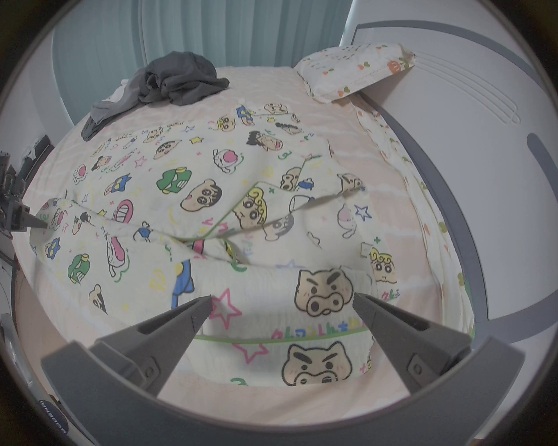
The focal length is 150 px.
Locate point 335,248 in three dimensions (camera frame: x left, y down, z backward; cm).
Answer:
(-6.2, 2.7, -15.9)

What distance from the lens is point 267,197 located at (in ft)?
0.544

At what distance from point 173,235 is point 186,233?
14mm

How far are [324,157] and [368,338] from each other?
0.216m

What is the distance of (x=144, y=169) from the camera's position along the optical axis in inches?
7.06

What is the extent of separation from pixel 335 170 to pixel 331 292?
14.6cm

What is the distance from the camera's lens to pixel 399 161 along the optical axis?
277mm

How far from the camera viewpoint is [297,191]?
17.4cm

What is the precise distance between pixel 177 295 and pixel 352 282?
0.151 meters

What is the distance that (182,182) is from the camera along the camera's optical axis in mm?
175

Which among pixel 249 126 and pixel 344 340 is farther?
pixel 249 126

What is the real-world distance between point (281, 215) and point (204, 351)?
5.69 inches

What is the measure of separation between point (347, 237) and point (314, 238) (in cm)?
4.1

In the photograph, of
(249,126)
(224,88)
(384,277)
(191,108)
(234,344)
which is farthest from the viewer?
(224,88)

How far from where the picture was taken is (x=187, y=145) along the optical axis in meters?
0.206

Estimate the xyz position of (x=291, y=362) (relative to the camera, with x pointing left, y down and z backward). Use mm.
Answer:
(-9, 104, -88)

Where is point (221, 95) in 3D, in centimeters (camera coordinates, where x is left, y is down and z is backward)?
(17.1, -38.2, -34.7)

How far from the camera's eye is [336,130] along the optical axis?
0.947 ft

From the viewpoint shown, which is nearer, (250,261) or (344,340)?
(344,340)

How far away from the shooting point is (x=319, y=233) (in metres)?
0.165

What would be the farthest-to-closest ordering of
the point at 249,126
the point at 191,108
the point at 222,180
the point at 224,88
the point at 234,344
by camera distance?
the point at 224,88
the point at 191,108
the point at 249,126
the point at 222,180
the point at 234,344

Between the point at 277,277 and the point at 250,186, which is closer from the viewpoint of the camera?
the point at 277,277

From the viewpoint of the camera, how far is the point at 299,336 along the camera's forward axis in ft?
0.322
